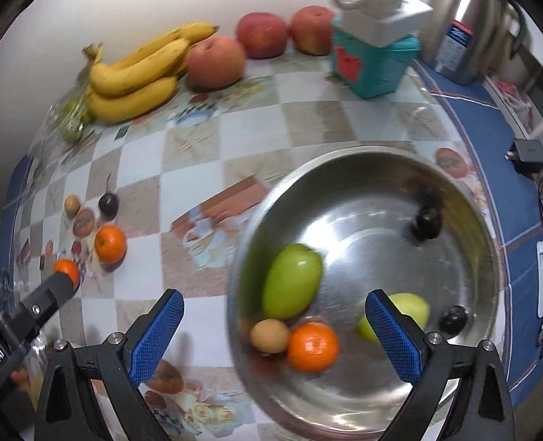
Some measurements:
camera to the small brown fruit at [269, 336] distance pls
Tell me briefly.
Approximately 128 mm.

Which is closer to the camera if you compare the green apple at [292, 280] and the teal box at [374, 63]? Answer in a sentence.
The green apple is the nearer one.

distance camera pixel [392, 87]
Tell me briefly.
Depth: 205 mm.

